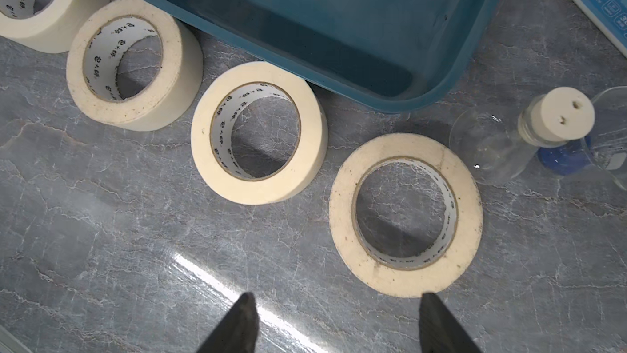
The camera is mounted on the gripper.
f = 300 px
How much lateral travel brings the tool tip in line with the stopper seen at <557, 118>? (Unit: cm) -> Around 11.2 centimetres to the right.
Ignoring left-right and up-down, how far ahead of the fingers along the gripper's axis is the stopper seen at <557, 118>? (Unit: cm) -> Still 8.0 centimetres.
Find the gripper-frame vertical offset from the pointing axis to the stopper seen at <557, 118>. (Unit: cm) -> Move the gripper 2.8 centimetres up.
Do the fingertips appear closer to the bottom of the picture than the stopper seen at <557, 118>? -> Yes.
